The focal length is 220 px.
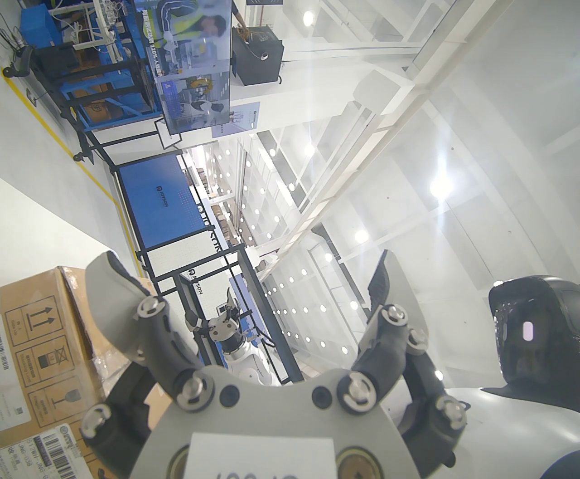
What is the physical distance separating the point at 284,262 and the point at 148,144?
6261 mm

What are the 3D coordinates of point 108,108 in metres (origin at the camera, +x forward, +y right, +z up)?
(2.506, -2.073, 1.656)

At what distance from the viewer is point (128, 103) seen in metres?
2.515

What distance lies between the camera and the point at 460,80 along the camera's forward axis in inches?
168.99

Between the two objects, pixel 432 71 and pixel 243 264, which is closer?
pixel 243 264

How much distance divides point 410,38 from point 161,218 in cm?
676.1

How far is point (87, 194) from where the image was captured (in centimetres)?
217.9

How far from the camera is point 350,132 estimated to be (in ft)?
20.477

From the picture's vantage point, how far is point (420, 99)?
5075 millimetres

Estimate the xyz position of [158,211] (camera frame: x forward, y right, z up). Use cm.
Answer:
(322.1, -178.6, 48.5)

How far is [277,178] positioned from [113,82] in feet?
19.392

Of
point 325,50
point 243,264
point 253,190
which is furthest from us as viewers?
point 253,190

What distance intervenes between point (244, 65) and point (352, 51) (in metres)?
2.392

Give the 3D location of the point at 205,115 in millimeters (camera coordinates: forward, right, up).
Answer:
(2714, -909, 1626)

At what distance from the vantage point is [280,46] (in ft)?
9.848

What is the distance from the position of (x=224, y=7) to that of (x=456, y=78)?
5305 mm

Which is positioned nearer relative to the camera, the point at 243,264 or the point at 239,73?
the point at 243,264

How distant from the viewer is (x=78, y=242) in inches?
21.68

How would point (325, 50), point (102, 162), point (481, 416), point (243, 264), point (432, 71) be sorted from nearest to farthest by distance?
point (481, 416)
point (243, 264)
point (102, 162)
point (325, 50)
point (432, 71)

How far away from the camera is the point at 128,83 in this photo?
2222mm

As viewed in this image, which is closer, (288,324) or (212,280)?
(212,280)

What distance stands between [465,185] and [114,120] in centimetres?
690.8

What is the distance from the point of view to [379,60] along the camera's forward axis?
4.096 m
